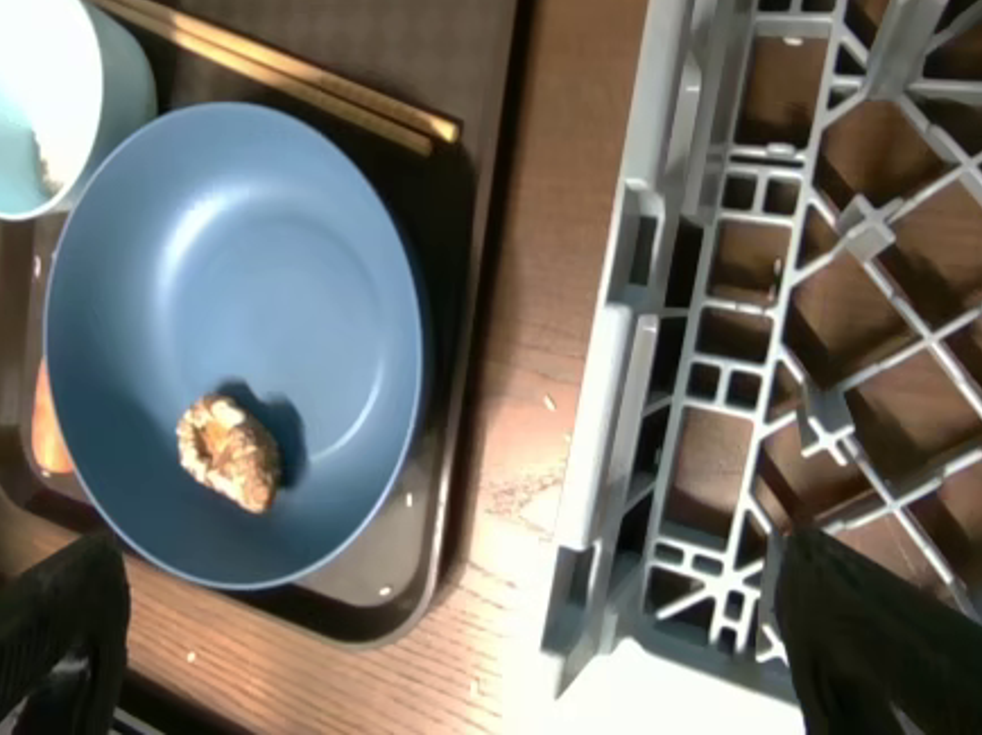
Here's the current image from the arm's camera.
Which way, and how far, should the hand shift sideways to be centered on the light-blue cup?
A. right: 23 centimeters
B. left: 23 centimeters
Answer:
B
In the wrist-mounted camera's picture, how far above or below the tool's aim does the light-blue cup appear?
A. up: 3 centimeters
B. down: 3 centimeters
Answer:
A
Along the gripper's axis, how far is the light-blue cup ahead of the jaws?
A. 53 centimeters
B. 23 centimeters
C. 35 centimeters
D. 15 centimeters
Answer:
C
